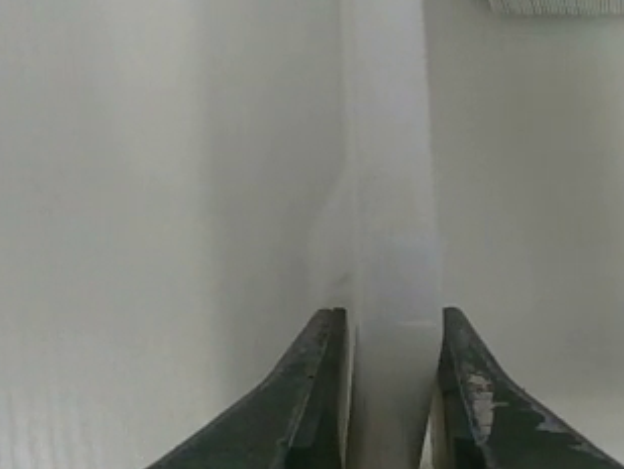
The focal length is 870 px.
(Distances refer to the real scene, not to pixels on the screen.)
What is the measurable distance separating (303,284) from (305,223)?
1.3 cm

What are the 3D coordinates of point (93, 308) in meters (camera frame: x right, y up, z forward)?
(-0.043, -0.015, 0.181)

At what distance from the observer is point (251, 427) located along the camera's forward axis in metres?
0.094

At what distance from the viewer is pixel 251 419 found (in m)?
0.096

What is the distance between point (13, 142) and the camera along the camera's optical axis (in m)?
0.185

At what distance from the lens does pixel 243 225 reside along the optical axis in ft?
0.610

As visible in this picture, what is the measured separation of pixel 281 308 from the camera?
0.184m

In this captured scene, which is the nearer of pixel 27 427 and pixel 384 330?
pixel 384 330

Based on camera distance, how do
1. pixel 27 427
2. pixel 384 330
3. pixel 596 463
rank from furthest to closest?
pixel 27 427
pixel 384 330
pixel 596 463

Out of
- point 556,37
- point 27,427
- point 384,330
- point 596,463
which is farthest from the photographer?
point 556,37

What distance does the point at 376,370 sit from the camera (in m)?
0.120

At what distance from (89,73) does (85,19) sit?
1.2 centimetres

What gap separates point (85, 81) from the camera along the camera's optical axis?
188 mm

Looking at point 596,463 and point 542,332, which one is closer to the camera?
point 596,463

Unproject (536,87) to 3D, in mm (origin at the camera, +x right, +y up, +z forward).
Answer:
(52, 34, 196)

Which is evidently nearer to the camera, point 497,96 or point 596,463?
point 596,463

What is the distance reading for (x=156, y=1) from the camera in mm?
192

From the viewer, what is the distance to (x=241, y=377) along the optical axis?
0.181m

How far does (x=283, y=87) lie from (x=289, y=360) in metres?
0.089

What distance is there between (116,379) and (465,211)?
81 millimetres

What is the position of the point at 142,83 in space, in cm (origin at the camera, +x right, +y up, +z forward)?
(-3.5, 3.2, 18.9)

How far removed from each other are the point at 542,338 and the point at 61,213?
0.104 m

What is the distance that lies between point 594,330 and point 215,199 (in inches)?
3.44
